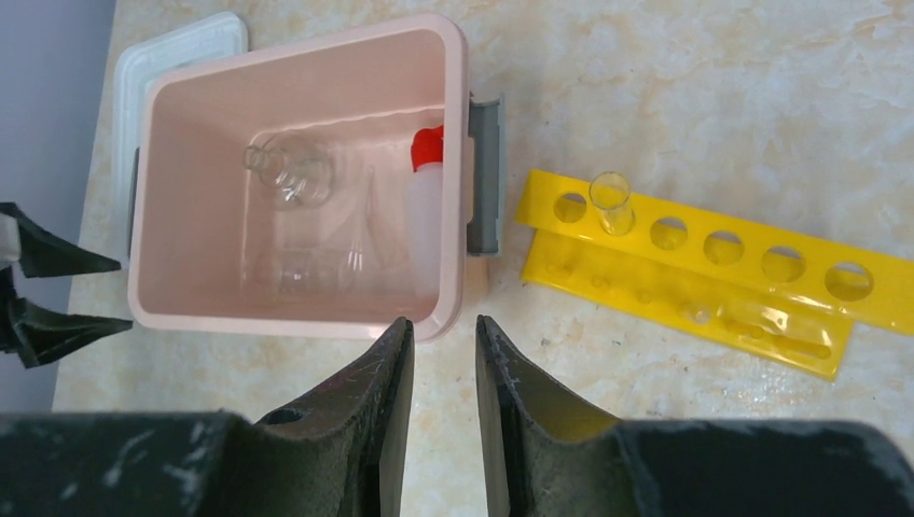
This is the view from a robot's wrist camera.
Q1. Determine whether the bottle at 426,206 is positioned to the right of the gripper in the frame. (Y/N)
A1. N

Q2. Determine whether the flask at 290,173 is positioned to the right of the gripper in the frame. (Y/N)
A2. N

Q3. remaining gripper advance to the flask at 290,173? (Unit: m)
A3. around 0.286 m

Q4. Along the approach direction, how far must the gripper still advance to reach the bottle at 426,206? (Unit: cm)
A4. around 20.8 cm

